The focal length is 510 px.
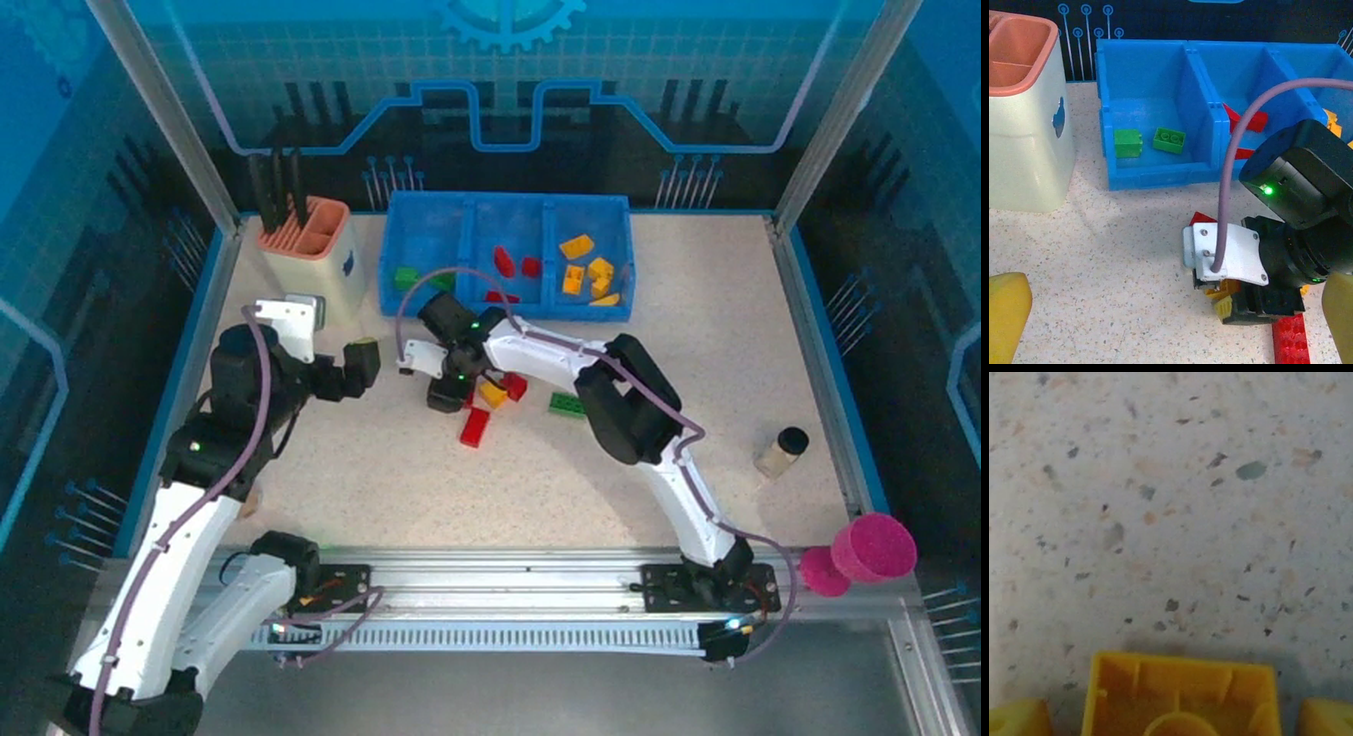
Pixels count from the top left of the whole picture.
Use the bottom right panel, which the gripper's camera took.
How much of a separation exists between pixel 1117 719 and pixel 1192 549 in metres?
0.034

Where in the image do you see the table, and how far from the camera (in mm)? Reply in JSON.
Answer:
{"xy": [1137, 414], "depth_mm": 94}

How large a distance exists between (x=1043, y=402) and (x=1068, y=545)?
0.088 ft

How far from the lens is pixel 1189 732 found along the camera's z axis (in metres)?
0.086

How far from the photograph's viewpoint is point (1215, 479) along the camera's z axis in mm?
95

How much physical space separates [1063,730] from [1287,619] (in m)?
0.047

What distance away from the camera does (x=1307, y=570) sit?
0.320ft

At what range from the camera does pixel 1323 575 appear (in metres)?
0.098

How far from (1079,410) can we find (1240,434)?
3.0cm

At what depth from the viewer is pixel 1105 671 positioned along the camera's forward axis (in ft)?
0.296

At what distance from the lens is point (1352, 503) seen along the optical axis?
0.319 feet

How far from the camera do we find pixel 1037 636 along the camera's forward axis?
0.096 meters

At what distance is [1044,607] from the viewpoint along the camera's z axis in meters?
0.095

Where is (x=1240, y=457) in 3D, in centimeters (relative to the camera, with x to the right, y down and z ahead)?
(1.3, -1.8, 9.5)

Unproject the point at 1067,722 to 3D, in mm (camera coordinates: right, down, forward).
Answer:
(-20, 32, 97)
